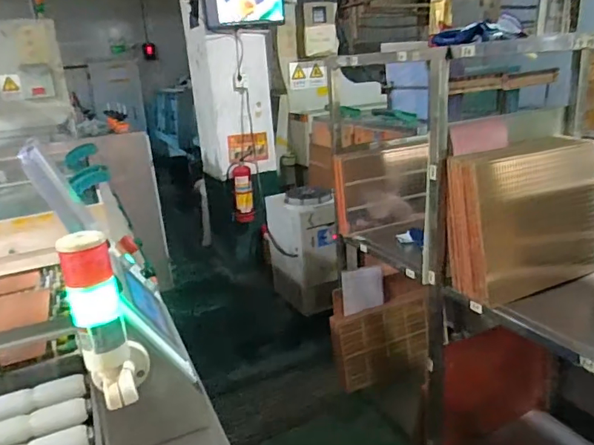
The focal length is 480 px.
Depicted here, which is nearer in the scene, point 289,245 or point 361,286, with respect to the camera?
point 361,286

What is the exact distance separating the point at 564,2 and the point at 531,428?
5.486ft

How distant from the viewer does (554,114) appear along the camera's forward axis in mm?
1632

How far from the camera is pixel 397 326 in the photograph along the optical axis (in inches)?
92.65

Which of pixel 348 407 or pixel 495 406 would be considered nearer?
pixel 495 406

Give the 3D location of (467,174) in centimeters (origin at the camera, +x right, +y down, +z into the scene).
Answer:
(47.8, -13.5, 134.9)

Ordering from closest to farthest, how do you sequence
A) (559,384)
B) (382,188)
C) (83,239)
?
1. (83,239)
2. (559,384)
3. (382,188)

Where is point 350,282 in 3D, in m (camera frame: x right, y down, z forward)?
(0.247, 0.279, 2.238)

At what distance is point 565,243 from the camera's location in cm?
153.9

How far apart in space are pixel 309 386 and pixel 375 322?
58.9 cm

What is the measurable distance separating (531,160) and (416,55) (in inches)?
22.29

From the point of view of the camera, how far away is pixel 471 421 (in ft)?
6.998

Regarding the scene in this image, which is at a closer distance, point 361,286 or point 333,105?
point 333,105

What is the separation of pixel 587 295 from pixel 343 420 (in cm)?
129.5

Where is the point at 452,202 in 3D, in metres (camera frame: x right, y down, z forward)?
(0.463, -0.060, 1.434)

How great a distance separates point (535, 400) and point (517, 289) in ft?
2.251

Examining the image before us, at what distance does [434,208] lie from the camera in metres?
1.484

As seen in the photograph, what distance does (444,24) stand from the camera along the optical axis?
1.456 meters

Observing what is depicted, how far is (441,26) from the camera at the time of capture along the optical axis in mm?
1456

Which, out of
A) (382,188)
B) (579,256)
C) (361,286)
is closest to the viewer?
(579,256)

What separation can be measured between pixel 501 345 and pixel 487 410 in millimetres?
337

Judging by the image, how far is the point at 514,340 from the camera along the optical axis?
6.369ft

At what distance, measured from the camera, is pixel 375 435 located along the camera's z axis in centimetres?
223.3
